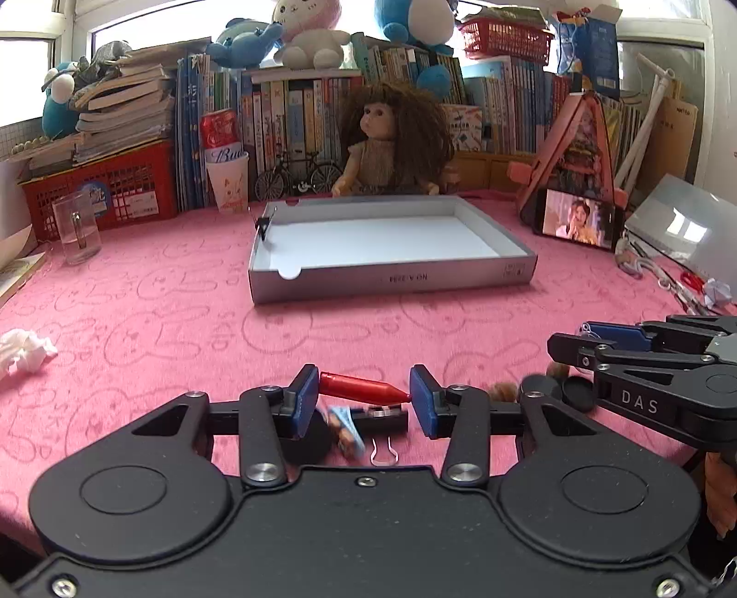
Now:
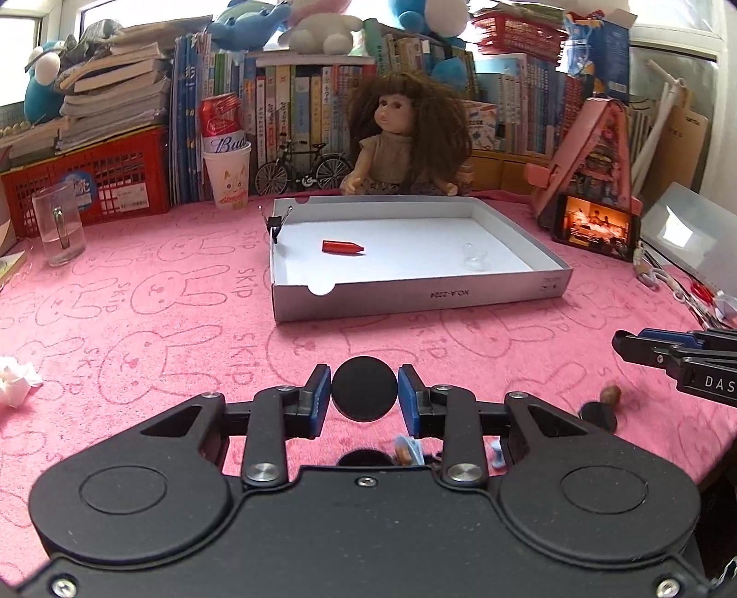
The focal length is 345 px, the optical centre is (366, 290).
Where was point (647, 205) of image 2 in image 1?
[641, 198]
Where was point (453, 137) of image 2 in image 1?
[433, 139]
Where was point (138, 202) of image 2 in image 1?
[149, 208]
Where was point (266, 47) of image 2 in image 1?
[262, 64]
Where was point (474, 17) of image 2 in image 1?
[461, 23]
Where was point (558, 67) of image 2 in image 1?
[546, 67]
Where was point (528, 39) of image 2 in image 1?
[512, 42]
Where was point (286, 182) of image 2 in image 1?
[282, 188]
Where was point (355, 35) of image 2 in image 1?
[345, 48]
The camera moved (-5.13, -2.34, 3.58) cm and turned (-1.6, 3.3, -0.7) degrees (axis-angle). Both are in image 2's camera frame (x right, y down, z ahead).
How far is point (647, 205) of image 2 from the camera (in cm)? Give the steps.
Match in image 1: (641, 198)
Lens distortion: too large to triangulate
Estimated depth ≈ 62.5 cm
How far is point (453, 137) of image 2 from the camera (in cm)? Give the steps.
Match in image 1: (433, 139)
Lens distortion: too large to triangulate
Estimated depth ≈ 47.4 cm
